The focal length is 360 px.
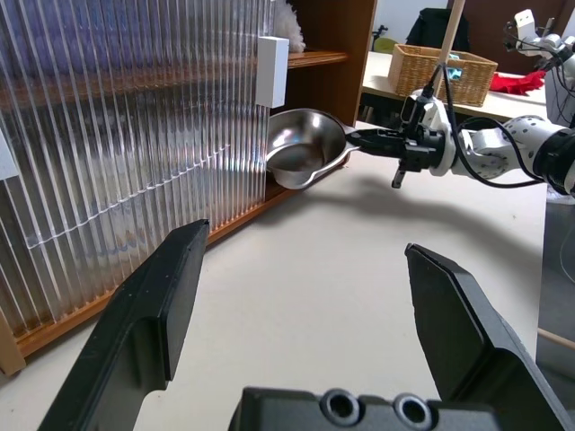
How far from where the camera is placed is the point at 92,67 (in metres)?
0.195

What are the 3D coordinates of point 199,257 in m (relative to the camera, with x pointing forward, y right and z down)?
(0.097, -0.024, 0.011)

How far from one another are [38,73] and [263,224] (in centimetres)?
25.1

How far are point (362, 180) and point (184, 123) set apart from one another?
31.1 cm

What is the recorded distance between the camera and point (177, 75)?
24.2 cm

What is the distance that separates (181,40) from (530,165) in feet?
1.259

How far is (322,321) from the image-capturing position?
11.08 inches

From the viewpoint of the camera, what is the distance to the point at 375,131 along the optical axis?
1.453 feet

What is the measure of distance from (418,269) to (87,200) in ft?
0.670

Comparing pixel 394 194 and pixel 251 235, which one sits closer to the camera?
pixel 251 235

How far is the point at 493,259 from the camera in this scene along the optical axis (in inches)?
14.81

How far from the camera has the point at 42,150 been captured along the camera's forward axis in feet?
0.623

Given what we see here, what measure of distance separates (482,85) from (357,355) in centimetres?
99.3

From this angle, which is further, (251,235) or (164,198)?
(251,235)

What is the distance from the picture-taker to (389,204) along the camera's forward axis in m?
0.460

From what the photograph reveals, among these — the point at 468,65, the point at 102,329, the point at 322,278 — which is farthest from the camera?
the point at 468,65

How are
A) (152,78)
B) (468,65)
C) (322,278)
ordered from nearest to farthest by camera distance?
(152,78) < (322,278) < (468,65)

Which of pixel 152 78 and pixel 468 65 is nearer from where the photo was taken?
pixel 152 78

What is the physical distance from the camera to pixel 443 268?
89mm

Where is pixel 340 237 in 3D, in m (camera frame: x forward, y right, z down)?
(0.385, 0.058, 0.023)

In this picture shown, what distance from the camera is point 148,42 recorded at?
216 mm

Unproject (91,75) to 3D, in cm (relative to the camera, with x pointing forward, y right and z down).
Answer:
(19.6, -10.9, -7.9)

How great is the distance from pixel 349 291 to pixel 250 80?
0.662 ft
